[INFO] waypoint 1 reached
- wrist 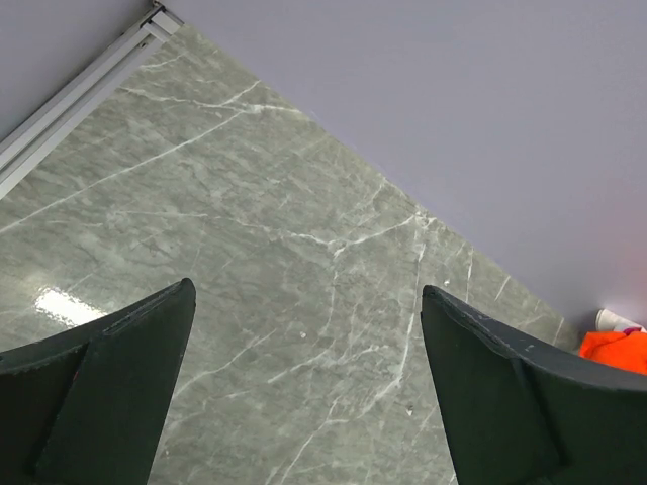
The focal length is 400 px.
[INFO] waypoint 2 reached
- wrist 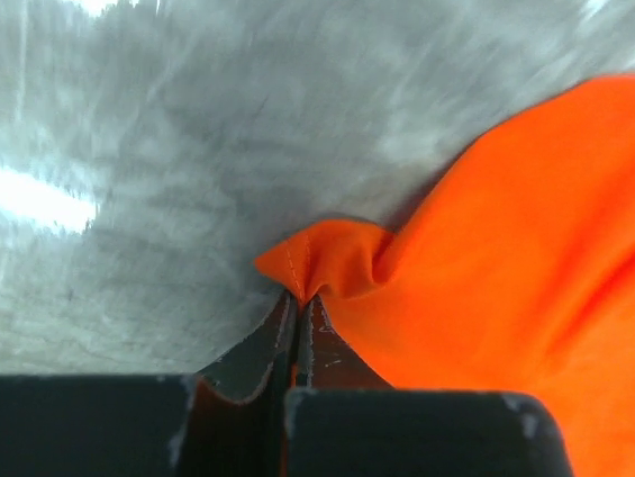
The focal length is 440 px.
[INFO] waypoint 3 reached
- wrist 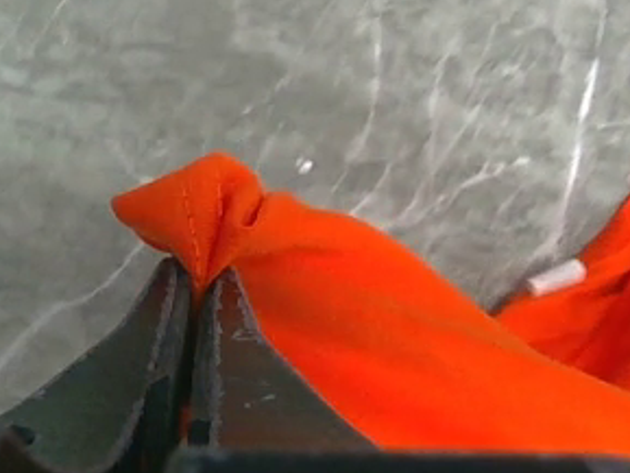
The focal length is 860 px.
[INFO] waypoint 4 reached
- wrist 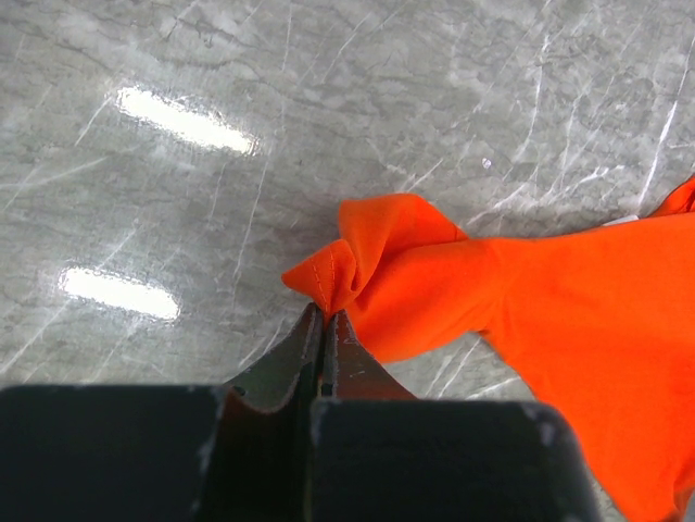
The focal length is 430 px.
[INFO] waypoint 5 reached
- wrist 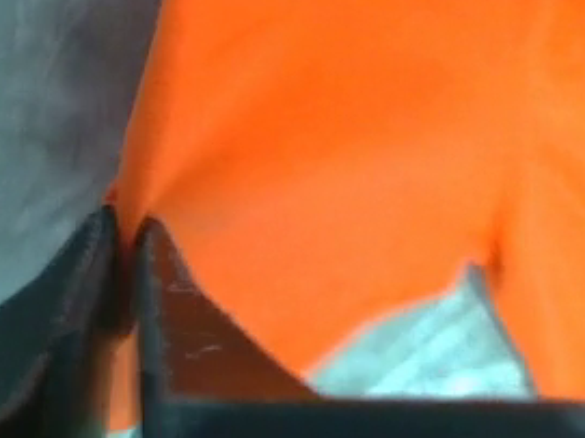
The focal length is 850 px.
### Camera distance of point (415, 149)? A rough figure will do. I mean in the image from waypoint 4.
0.27 metres.

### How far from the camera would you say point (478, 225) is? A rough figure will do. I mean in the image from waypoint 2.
0.17 metres.

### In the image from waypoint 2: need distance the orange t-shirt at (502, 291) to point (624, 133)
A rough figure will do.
0.08 metres.

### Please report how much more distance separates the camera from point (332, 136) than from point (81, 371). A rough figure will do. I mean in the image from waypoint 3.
0.28 metres.

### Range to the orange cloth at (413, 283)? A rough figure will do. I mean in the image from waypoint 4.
0.26 metres.

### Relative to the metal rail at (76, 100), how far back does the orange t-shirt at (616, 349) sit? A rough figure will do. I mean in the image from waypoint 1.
0.15 metres.

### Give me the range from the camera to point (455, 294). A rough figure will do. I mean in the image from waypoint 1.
0.60 metres.

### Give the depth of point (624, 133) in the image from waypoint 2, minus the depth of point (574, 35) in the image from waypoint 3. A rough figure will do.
-0.26 metres.

